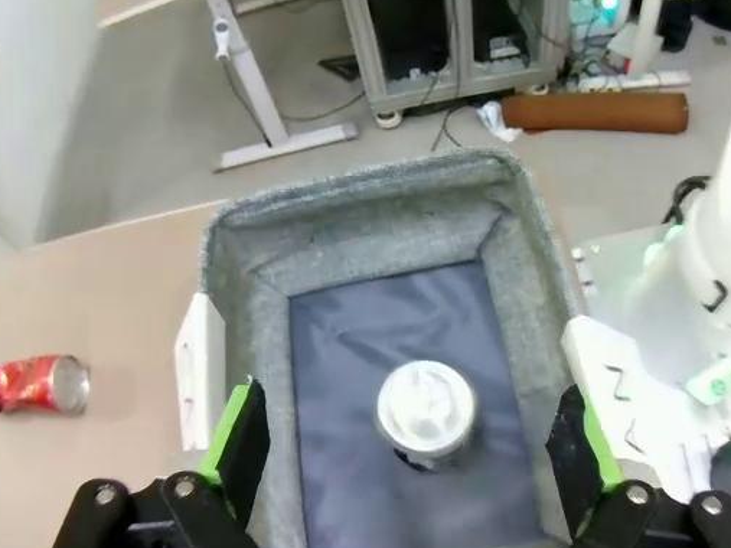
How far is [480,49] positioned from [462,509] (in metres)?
1.462

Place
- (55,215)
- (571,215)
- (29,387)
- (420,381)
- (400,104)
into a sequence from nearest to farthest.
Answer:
(420,381) < (29,387) < (571,215) < (400,104) < (55,215)

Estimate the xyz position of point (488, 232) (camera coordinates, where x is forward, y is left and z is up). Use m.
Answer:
(0.398, -0.095, 0.032)

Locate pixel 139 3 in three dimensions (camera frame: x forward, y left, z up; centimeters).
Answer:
(106.9, 55.0, 65.4)

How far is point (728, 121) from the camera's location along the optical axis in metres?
1.405

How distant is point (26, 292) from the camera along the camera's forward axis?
48.4 centimetres

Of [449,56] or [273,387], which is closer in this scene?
[273,387]

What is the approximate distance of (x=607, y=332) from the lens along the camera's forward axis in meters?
0.287

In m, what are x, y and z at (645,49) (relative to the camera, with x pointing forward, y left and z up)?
(1.421, -0.905, 0.729)

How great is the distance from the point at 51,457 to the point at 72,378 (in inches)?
3.11

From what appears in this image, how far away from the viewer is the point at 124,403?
0.407 m

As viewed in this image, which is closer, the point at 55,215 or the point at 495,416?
the point at 495,416

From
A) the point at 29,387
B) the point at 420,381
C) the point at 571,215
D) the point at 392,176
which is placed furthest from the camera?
the point at 571,215

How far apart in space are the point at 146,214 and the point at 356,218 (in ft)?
4.669

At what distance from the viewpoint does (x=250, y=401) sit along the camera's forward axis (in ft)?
0.423

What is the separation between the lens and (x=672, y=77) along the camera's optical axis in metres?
1.497

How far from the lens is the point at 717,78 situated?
150.0 centimetres

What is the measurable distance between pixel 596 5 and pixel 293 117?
3.689 ft

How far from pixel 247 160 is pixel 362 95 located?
438 millimetres

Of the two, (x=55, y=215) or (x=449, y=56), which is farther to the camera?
(x=55, y=215)

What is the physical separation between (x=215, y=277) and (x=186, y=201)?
136.5cm

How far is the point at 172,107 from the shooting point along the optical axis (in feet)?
6.036

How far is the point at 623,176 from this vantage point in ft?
4.537
